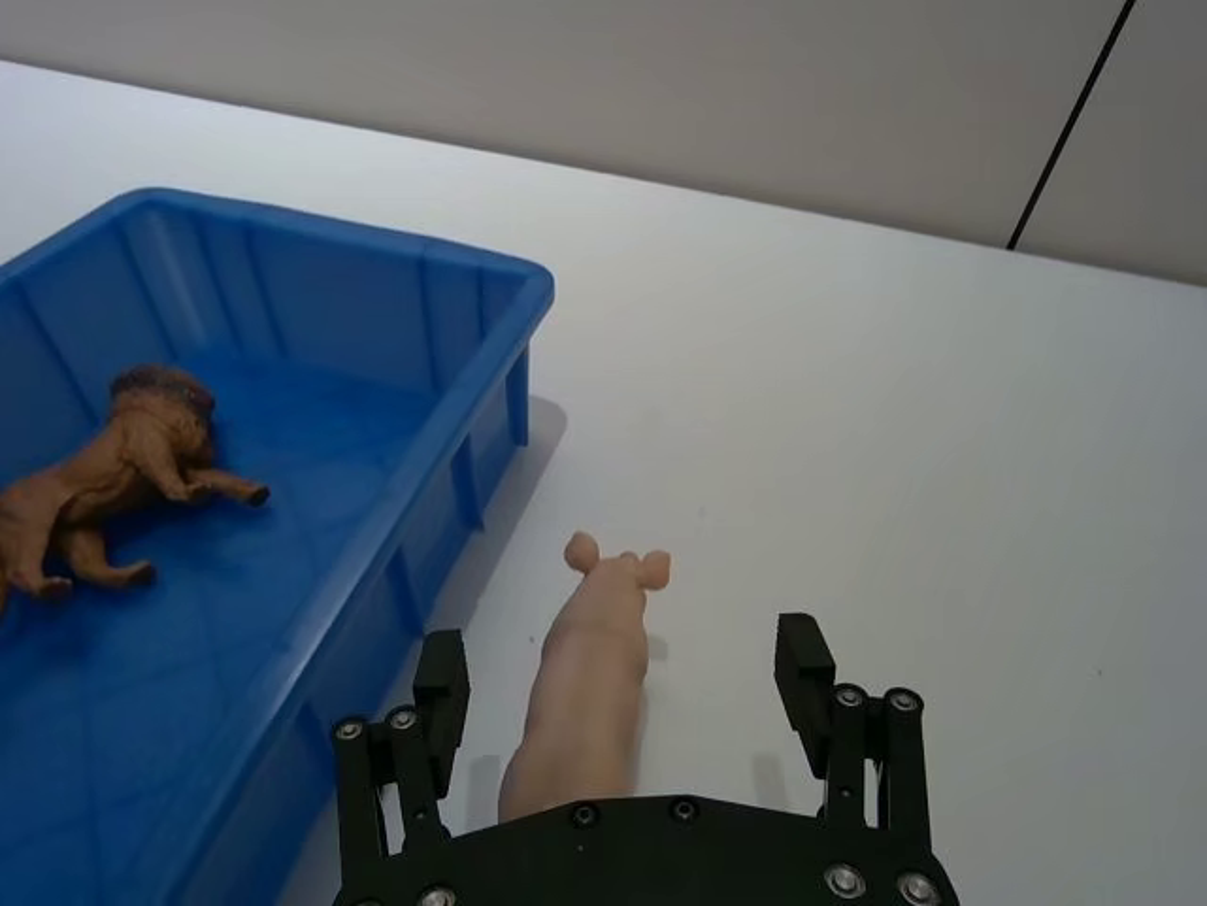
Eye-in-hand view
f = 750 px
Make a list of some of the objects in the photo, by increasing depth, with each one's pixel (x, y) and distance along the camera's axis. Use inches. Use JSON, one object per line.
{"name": "blue plastic bin", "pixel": [166, 742], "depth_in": 8.4}
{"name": "brown lion figurine", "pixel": [155, 444], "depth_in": 9.9}

